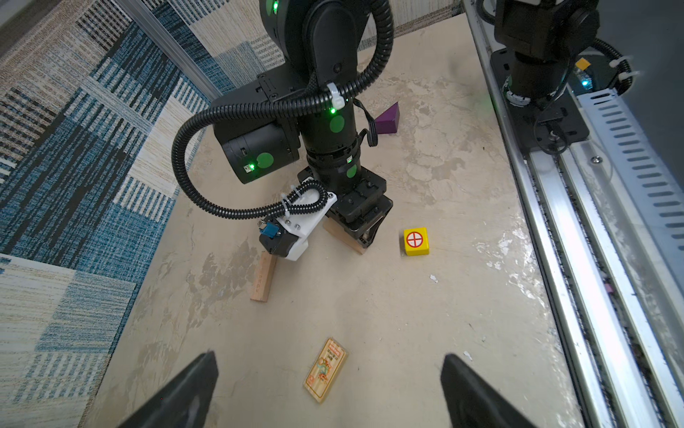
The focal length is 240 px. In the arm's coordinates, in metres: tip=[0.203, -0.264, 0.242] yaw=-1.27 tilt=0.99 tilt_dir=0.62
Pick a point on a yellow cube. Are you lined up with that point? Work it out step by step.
Yellow cube: at (416, 245)
Spot straight below the gripper: (412, 335)
Offset right in the picture ≈ 0.022 m
Offset up in the picture ≈ 0.097 m
Picture right, in the arm's axes = (cos(yaw), sin(yaw)) = (cos(-1.27), sin(-1.27)) = (0.296, -0.955)
Picture up, in the arm's axes = (-sin(yaw), cos(yaw)) = (0.955, 0.296)
Move = offset right × picture right + offset up × picture up = 0.022 × (0.296, -0.955) + 0.097 × (0.955, 0.296) = (0.099, 0.008) m
Goal = tip + move = (0.203, -0.264) + (0.099, 0.008) = (0.302, -0.256) m
Distance to move = √(0.099² + 0.008²) = 0.099 m
Lined up (within 0.02 m)? 0.099 ≥ 0.02, so no
